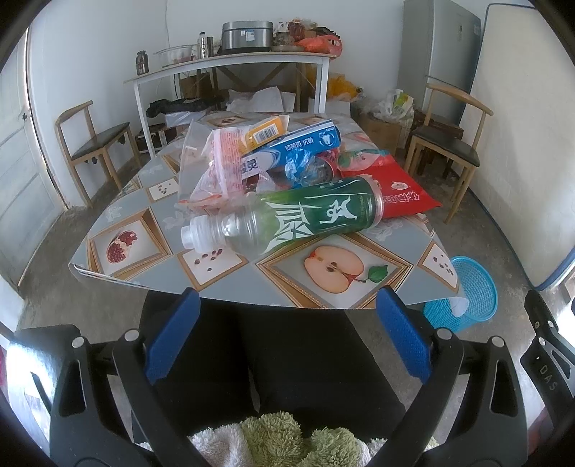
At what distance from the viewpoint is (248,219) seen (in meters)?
0.213

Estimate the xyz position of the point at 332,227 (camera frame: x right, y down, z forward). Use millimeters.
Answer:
(49, -2, 246)

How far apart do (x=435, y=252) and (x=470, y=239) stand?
3.552 ft

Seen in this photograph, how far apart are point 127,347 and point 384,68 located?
103.68 inches

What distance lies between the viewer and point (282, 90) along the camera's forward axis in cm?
156.3

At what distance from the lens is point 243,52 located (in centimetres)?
83.9

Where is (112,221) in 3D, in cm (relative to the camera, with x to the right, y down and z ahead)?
(-30.3, -1.3, 29.0)

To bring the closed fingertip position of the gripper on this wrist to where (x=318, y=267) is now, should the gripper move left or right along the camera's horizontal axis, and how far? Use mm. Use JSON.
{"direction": "right", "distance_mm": 34}

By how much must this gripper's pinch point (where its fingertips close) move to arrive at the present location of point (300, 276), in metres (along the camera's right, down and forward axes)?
(0.013, 0.017, 0.107)

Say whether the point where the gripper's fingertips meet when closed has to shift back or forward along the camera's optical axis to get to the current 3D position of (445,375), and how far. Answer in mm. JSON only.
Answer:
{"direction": "back", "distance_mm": 87}

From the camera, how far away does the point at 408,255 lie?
252 millimetres

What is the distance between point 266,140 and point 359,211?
187mm

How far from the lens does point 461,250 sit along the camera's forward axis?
2.918 ft

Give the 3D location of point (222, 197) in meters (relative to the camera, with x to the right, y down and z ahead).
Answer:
(-0.092, -0.044, 0.294)

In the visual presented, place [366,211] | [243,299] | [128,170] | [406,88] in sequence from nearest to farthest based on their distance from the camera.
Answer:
[243,299], [366,211], [128,170], [406,88]

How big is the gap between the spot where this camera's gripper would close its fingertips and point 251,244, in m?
0.099

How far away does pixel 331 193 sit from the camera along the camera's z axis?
9.46 inches

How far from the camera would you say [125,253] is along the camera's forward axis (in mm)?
245

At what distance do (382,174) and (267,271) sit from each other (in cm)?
29.6

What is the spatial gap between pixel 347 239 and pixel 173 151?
0.477 m

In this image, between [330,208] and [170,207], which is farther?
[170,207]

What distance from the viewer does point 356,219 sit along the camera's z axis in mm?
245

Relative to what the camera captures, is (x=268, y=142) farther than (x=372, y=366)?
Yes

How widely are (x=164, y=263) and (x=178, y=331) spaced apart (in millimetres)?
191

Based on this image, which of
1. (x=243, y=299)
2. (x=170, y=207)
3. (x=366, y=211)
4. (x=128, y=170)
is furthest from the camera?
(x=128, y=170)

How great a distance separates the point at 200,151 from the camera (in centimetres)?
28.9

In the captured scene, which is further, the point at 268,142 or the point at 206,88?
the point at 206,88
